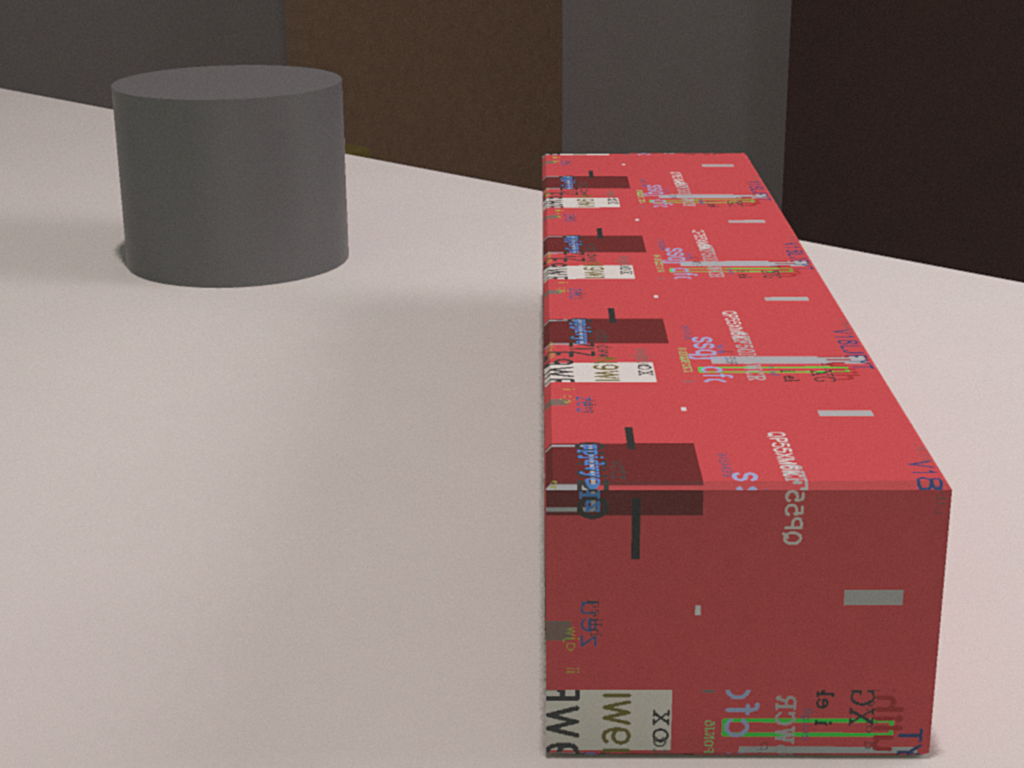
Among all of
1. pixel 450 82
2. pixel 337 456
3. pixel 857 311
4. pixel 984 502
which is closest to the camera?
pixel 984 502

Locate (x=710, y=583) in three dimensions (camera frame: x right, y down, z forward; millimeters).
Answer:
(23, 23, 190)

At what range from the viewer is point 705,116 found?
3.13m

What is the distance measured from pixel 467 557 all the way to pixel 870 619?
78 mm

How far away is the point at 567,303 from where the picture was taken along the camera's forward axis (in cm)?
25.6

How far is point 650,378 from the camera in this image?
8.71 inches

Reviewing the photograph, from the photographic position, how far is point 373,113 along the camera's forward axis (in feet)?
7.82

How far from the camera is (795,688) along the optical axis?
195 millimetres

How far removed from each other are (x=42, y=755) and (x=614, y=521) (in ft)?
0.25

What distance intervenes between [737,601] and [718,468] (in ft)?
0.05

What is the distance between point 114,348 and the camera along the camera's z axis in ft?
1.16

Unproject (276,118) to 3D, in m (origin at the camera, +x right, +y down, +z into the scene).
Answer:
(-0.056, -0.064, 0.390)

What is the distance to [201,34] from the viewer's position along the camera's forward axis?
10.461 ft

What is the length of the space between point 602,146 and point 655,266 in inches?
115.61

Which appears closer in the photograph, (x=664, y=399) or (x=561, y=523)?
(x=561, y=523)

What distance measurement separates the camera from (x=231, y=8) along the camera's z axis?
316.5 centimetres

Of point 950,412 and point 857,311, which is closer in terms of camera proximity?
point 950,412
